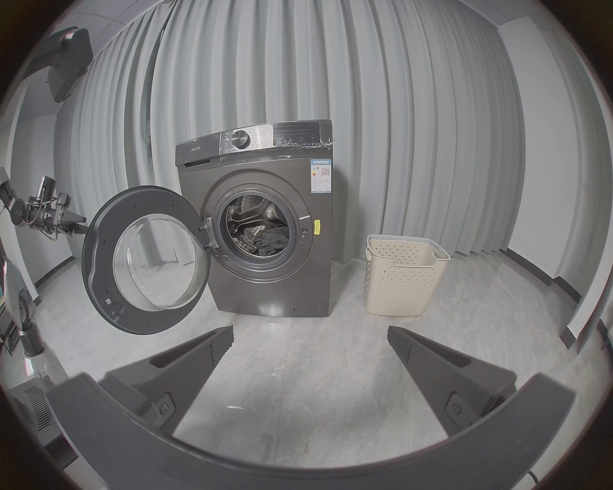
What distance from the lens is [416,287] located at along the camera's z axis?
662mm

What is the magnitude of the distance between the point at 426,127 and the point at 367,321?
1.29 metres

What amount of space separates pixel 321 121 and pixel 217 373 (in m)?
0.98

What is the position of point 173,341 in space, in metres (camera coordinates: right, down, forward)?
(-0.660, 0.477, 0.606)

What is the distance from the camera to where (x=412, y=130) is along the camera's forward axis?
0.84m

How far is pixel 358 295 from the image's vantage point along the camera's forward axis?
936mm

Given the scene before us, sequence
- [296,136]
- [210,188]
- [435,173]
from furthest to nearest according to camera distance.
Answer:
[435,173]
[210,188]
[296,136]

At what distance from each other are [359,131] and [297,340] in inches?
48.47

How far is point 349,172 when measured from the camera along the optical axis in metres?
0.98

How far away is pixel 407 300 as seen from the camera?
69.8 cm

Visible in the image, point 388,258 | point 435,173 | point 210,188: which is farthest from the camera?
point 435,173

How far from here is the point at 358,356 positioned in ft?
1.91

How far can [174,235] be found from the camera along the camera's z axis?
3.825ft

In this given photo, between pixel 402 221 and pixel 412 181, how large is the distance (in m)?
0.29

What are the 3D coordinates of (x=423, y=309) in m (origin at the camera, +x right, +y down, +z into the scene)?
(0.588, 0.326, 0.699)

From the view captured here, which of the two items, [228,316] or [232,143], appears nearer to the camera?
[232,143]

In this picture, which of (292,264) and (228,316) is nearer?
(292,264)

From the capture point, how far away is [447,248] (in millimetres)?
1203

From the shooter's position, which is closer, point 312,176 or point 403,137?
point 312,176

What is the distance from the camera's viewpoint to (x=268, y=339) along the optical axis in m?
0.68

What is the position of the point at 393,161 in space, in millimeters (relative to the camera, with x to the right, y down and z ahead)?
(578, -557, 955)

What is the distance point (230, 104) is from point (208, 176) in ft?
2.40

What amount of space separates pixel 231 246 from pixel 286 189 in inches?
13.69
